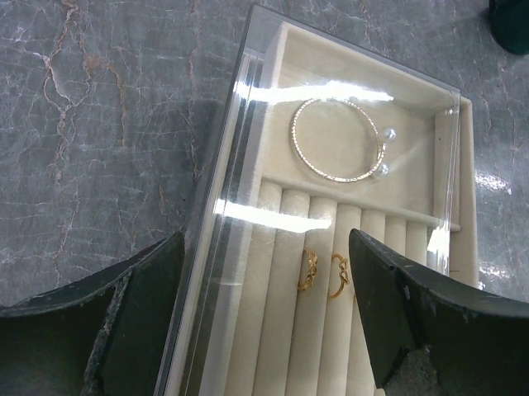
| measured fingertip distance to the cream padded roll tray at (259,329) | 4 centimetres. |
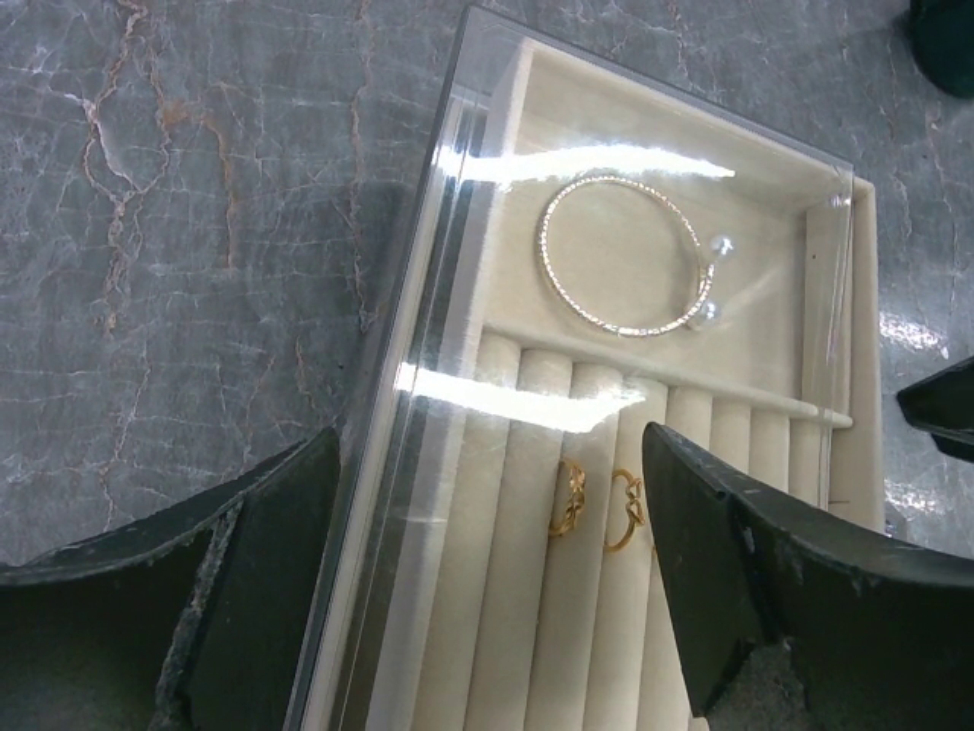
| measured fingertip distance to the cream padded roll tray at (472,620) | 4 centimetres. |
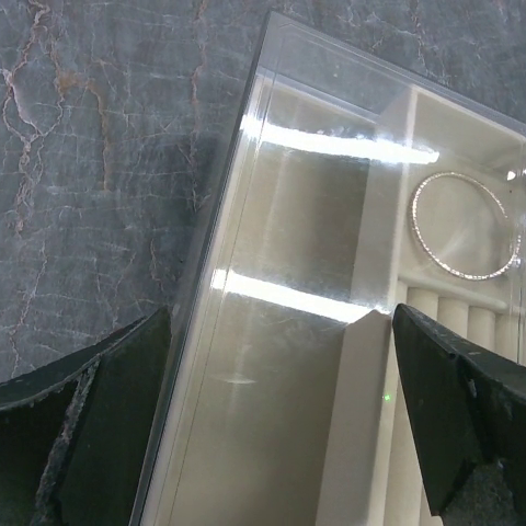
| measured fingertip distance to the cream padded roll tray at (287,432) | 4 centimetres. |
